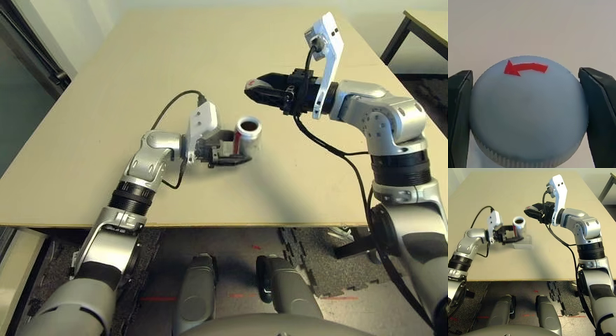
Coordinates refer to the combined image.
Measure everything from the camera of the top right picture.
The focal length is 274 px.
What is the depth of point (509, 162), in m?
0.100
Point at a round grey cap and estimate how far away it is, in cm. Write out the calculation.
Pixel: (527, 110)
Opposite edges: (470, 114), (588, 114)
Size in pixels = 588 − 470 = 118 px
Actual size ≈ 4.8 cm
Distance = focal length × actual size / size in pixels = 274 × 4.8 / 118 = 11.1 cm
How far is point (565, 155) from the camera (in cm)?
10.2
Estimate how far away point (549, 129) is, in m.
0.103
